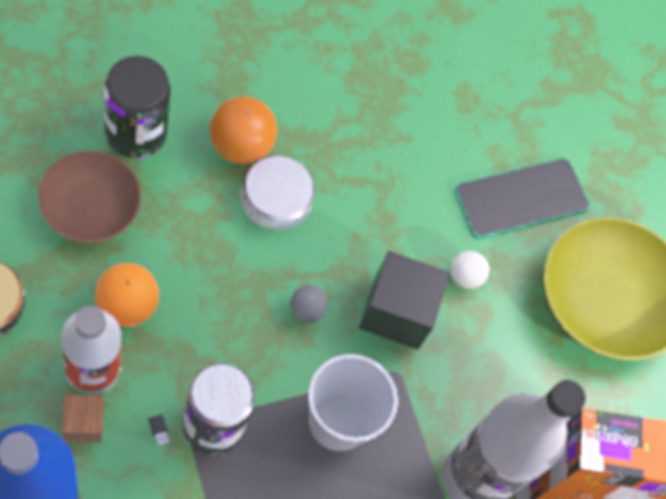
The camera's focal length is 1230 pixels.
Depth of the box at (642,475) from the viewer?
About 1.17 metres
Depth of the bowl at (619,289) from the viewer?
About 1.47 metres
Depth of the jar at (137,107) from the viewer?
About 1.34 metres
Depth of the can at (277,192) from the viewer?
About 1.42 metres
